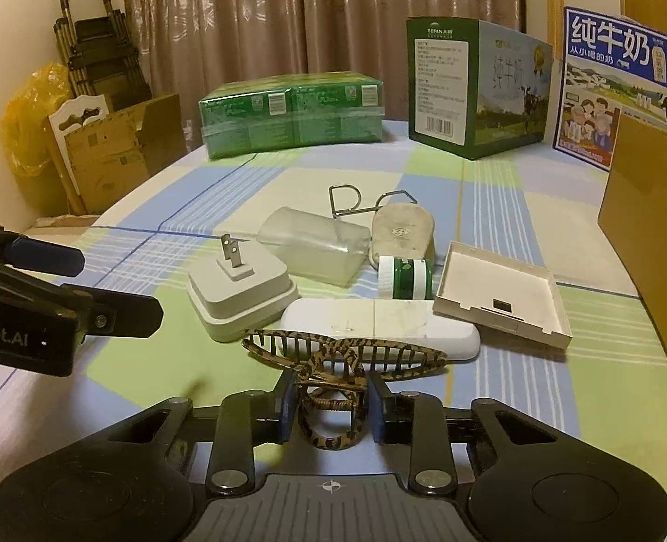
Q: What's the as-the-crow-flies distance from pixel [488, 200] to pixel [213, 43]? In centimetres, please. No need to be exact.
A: about 158 centimetres
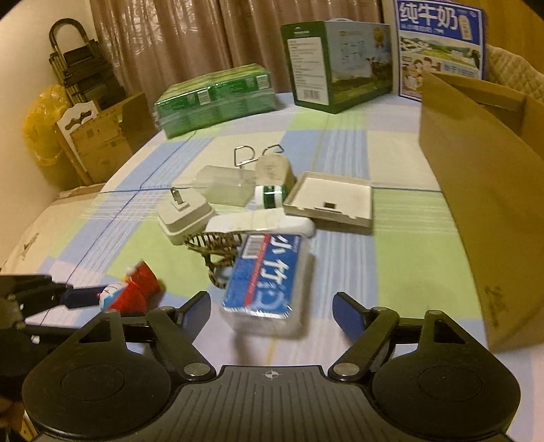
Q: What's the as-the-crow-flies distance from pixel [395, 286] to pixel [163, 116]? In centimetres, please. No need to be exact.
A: about 55 centimetres
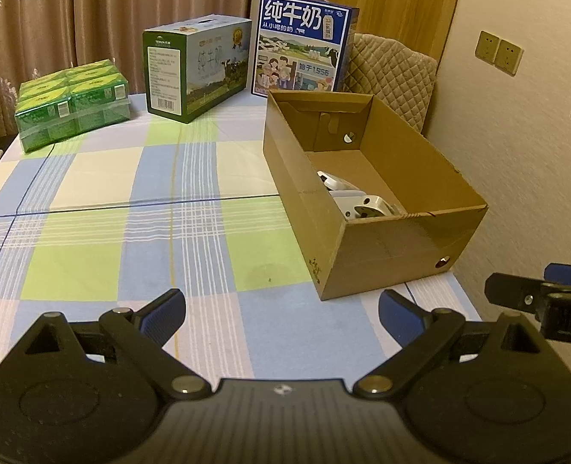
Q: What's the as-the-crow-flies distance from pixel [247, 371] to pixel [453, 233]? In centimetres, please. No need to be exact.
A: about 29 centimetres
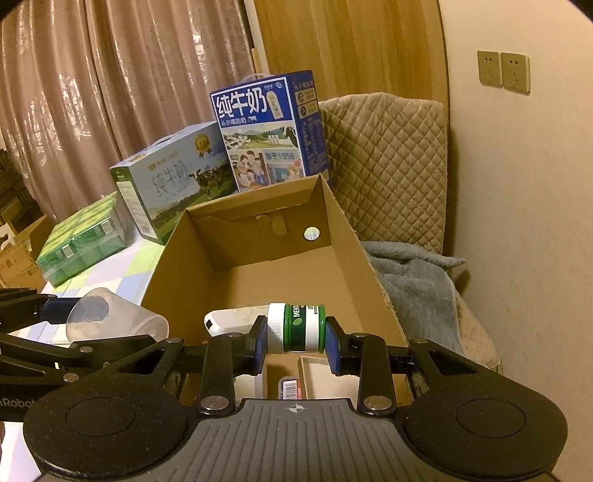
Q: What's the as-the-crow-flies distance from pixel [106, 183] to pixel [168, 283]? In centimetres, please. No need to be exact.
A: about 162 centimetres
